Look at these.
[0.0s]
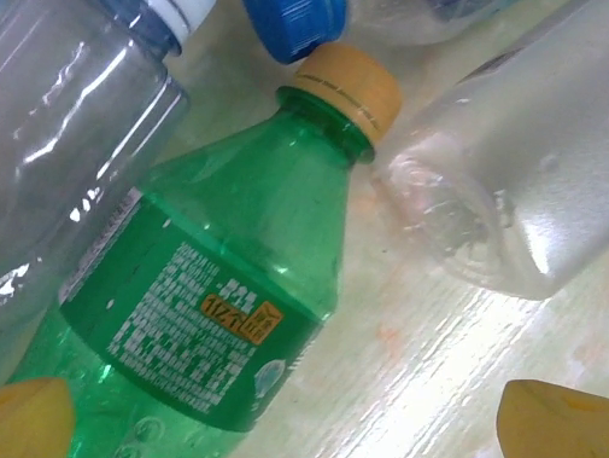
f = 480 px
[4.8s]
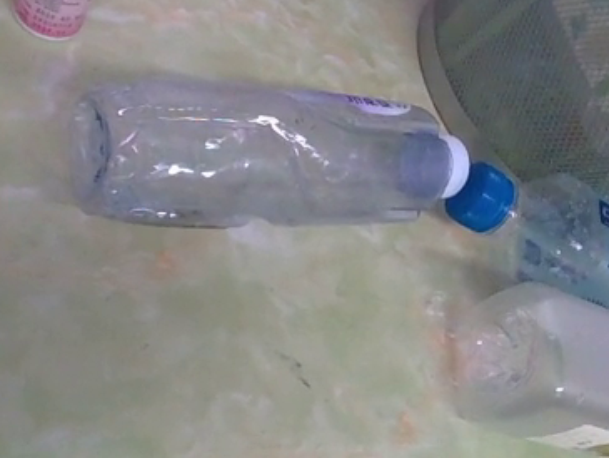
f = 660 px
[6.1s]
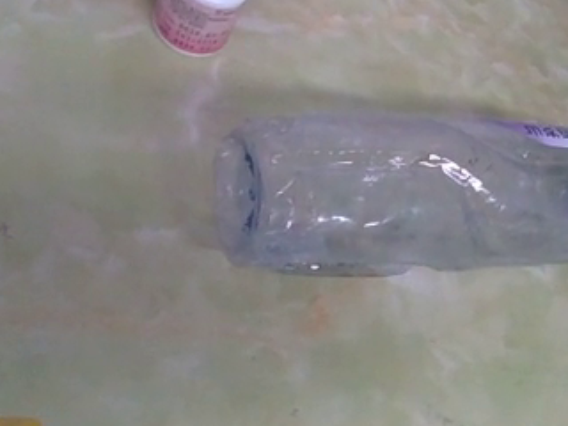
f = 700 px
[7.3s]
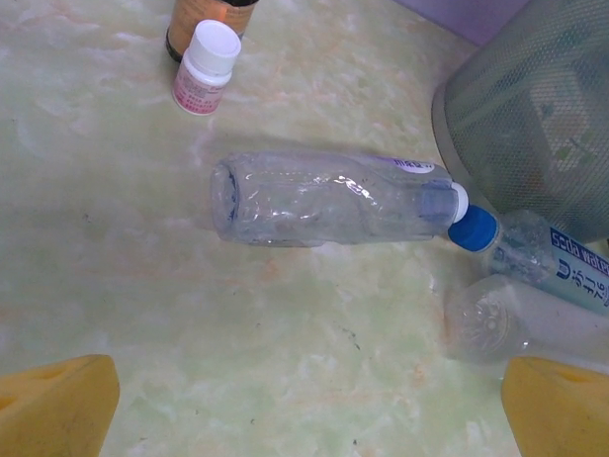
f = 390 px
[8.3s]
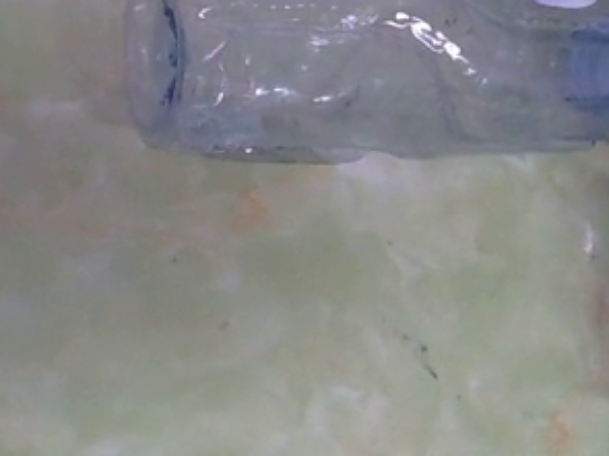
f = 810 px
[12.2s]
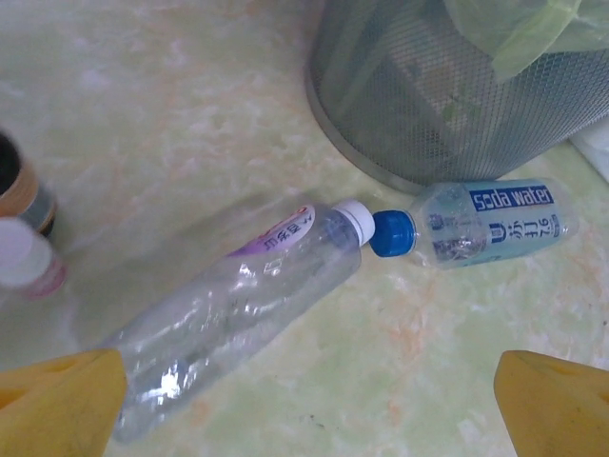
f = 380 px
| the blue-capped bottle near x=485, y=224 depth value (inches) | 9.9 |
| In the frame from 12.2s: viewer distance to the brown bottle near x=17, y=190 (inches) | 6.9 |
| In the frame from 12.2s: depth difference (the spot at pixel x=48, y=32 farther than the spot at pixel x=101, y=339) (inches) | 2.7 |
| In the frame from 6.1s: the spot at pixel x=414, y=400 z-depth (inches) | 9.5 |
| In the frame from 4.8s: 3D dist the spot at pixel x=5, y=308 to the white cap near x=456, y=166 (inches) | 8.0 |
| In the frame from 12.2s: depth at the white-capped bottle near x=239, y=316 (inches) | 7.3 |
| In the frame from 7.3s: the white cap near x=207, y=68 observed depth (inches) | 8.3 |
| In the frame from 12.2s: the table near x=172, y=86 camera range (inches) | 11.5 |
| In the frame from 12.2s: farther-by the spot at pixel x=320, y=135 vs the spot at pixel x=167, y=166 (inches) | 2.1 |
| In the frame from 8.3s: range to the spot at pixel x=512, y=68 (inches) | 8.7 |
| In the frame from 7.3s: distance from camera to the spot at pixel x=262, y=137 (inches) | 10.4 |
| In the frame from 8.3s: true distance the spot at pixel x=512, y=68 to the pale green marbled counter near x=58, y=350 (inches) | 5.5 |
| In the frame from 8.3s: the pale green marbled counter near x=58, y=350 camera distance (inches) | 7.7 |
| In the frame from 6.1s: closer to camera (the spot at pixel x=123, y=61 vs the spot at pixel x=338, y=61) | spot at pixel x=123, y=61 |
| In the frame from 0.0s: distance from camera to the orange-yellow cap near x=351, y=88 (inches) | 4.6 |
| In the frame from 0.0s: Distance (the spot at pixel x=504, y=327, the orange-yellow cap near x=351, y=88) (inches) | 4.4 |
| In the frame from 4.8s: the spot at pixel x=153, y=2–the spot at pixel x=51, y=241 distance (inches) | 5.5 |
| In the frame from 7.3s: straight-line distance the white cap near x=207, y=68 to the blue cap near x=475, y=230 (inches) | 8.2 |
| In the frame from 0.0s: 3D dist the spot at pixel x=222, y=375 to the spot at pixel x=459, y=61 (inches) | 5.4 |
